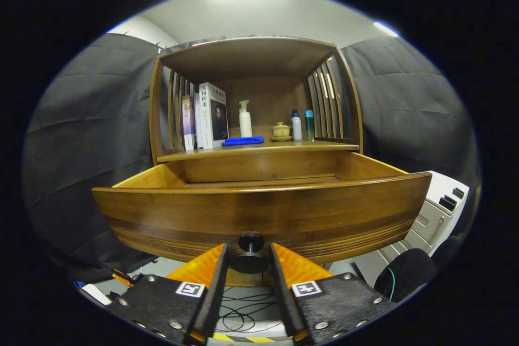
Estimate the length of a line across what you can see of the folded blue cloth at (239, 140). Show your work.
Actual span ≈ 14.4 cm
Endpoints: (223, 142), (264, 139)
Span in pixels = sqrt((264 - 223)^2 + (142 - 139)^2) = 41 px
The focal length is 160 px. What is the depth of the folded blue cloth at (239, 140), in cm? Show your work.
Depth = focal length * actual span / span in pixels = 160 * 14.4 / 41 = 56.2 cm
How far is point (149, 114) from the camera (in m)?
0.328
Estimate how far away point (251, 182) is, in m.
0.464
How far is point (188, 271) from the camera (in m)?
0.085
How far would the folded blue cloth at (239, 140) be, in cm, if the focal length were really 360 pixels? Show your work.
Depth = focal length * actual span / span in pixels = 360 * 14.4 / 41 = 126.4 cm
